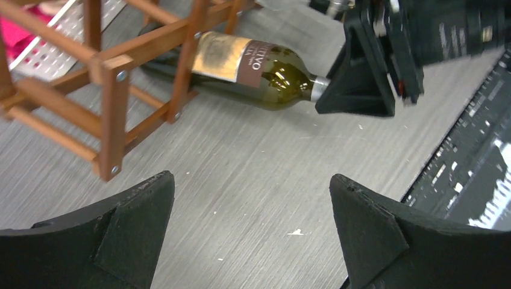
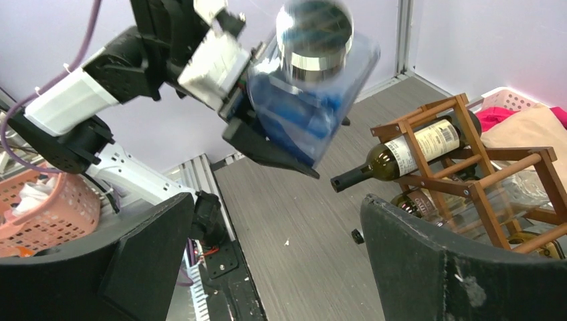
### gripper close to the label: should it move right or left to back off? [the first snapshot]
right

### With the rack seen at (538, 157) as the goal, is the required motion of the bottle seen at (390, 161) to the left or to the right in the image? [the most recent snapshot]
right

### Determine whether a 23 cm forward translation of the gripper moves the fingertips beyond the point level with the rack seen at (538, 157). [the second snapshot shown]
Yes

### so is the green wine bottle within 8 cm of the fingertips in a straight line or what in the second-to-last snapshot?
No

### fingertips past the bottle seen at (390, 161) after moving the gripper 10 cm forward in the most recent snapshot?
No

